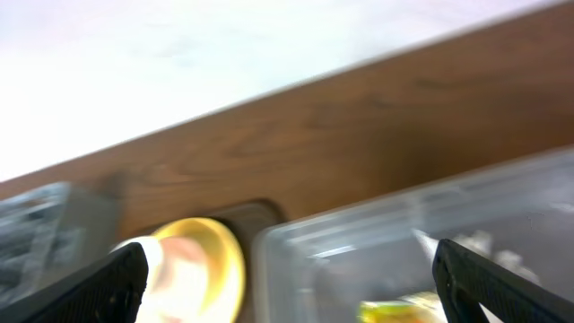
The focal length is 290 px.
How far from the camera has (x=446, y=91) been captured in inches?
15.23

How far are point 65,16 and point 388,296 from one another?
533 mm

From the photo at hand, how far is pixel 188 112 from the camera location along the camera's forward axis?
1.799 ft

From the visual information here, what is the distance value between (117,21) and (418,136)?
435mm

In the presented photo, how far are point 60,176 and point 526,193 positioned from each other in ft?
2.688

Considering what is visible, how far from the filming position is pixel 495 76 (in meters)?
0.371

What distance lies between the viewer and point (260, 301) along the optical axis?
1.135 feet

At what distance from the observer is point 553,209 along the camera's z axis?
28.1cm

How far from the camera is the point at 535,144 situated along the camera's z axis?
31.5cm

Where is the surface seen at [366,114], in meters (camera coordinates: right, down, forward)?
(0.118, -0.066, 0.418)

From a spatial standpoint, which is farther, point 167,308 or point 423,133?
point 423,133

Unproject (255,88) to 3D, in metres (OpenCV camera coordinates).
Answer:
(-0.051, -0.124, 0.504)

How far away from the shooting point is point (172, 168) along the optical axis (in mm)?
516

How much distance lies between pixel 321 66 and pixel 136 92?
0.320 m

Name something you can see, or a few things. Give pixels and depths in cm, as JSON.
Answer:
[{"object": "tub", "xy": [404, 242], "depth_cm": 31.1}, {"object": "plate", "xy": [216, 261], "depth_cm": 37.7}]

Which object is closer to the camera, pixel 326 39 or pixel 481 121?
pixel 481 121

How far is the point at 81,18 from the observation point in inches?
15.52

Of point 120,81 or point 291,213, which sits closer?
point 291,213
